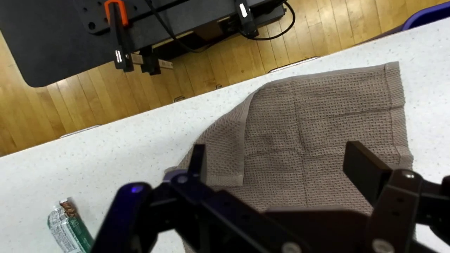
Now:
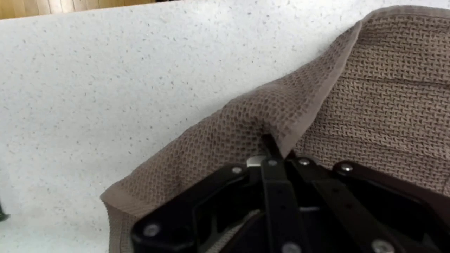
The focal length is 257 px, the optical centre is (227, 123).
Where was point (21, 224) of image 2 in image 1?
out of view
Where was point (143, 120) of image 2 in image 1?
hidden
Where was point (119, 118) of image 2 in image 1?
hidden
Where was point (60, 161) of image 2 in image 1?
hidden
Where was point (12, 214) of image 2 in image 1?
out of view
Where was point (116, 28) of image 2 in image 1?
[165, 120]
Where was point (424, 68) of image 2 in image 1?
[364, 103]
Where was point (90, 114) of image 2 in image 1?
[157, 178]
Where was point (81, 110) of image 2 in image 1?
[150, 177]
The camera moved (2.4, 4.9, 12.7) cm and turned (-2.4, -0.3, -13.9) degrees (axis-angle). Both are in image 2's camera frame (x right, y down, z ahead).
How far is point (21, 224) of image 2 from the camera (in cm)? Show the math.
Same point in image 1: out of view, so can't triangulate
Estimated depth ≈ 31.3 cm
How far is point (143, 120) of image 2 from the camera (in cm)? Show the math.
Same point in image 1: hidden, so can't triangulate
Estimated depth ≈ 26.3 cm
